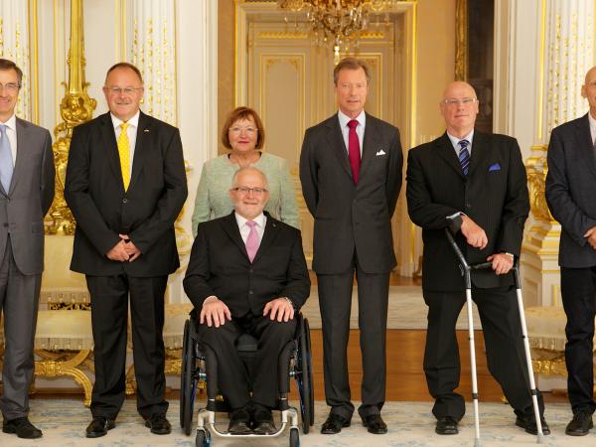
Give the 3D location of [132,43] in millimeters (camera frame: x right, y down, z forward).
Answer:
(-1077, -1174, 5960)

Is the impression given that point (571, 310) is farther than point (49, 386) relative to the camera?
No

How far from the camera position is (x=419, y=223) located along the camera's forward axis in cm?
406

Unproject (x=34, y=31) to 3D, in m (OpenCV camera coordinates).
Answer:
(-1.79, -1.30, 6.22)

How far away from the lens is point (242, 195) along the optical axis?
4.10 metres

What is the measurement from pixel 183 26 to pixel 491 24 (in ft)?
15.5

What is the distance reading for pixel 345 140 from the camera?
13.8ft

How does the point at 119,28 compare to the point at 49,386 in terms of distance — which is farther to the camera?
the point at 119,28

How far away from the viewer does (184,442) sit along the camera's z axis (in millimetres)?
4007

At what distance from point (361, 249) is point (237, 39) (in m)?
6.74

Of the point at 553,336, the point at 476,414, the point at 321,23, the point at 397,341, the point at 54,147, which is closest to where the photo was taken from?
the point at 476,414

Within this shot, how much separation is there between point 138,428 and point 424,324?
12.2 ft

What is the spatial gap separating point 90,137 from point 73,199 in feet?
0.97

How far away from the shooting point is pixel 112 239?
4.03 metres

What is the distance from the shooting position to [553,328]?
473 cm

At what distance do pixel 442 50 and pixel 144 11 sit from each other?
17.0 feet

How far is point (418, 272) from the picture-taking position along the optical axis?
34.3ft

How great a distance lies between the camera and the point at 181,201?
4171mm

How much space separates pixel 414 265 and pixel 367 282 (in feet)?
20.9

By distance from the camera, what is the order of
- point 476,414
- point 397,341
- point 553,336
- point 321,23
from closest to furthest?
point 476,414
point 553,336
point 397,341
point 321,23

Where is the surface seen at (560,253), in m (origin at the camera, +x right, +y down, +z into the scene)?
(1.21, 0.14, 4.20)

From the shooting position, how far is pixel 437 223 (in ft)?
13.2
